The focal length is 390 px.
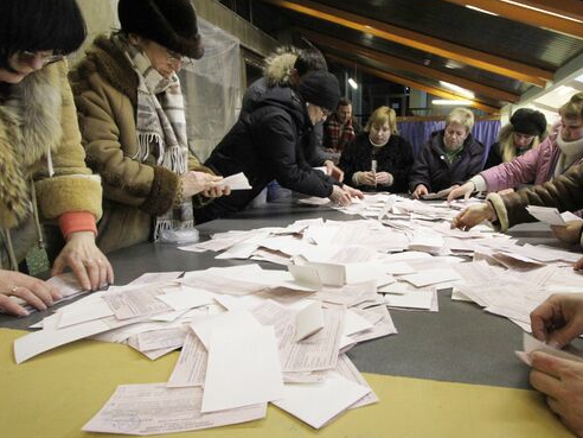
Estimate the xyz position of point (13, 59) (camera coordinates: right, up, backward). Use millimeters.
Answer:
(-556, 320, -840)

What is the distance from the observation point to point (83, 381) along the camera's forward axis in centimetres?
60

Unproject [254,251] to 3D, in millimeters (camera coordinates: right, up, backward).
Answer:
(-116, -102, -1271)

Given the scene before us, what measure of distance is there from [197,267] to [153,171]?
1.25 feet

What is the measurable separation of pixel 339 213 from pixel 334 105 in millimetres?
567

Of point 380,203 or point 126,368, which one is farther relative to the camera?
point 380,203

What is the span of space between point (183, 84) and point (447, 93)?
632cm

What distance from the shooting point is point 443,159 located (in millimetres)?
3145

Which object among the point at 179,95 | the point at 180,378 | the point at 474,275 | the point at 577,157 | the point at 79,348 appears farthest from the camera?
the point at 577,157

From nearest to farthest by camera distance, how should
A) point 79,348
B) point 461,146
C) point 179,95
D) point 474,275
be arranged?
point 79,348 < point 474,275 < point 179,95 < point 461,146

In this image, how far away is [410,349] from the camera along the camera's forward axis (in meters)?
0.65

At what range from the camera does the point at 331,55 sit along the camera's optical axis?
836 cm

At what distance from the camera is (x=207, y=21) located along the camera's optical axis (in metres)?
4.11

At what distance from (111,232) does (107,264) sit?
15.3 inches

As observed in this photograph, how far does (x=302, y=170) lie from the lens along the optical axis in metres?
2.09

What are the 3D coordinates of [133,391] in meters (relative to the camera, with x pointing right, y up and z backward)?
(-0.22, -0.24, -0.56)

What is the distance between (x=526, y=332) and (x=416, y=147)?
6046 millimetres

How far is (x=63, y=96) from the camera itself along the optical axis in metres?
1.08

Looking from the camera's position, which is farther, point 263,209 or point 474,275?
point 263,209

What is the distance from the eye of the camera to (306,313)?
722mm

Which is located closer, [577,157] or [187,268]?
[187,268]

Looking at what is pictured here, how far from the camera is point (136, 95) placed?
1329mm

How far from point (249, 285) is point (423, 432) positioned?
551 millimetres
